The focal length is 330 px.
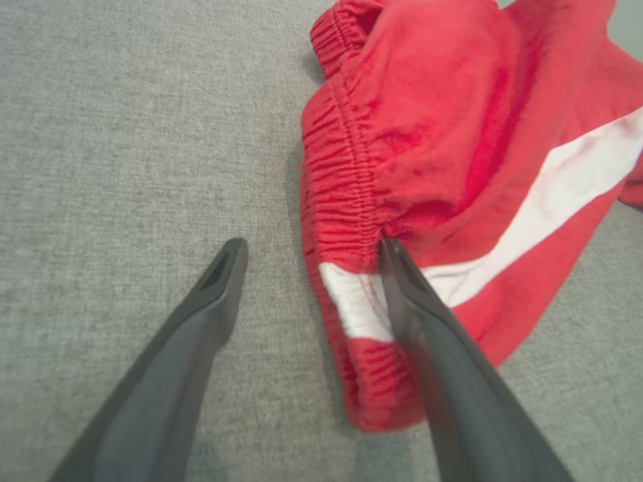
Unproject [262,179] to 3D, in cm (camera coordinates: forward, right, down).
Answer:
(11.5, -2.1, -2.2)

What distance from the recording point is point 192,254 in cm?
9.4

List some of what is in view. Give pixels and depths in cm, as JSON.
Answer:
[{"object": "garment", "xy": [443, 134], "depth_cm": 10.5}]

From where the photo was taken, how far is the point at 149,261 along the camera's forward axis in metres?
0.09

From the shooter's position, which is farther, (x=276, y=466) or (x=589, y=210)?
(x=589, y=210)

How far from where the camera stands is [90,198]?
91mm

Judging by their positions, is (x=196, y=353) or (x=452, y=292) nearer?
(x=196, y=353)

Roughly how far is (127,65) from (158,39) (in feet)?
0.08

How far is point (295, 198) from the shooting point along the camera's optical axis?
11.6 cm

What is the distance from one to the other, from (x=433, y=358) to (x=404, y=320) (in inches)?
0.53

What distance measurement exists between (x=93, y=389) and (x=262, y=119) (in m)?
0.10

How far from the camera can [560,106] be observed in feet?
0.40

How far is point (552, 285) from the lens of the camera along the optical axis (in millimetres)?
125

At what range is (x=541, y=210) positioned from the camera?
0.14 metres

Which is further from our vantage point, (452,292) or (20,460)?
(452,292)

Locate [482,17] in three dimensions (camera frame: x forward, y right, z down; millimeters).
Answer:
(138, 69, -97)

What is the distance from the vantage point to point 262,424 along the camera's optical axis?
82mm

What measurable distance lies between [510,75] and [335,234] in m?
0.10
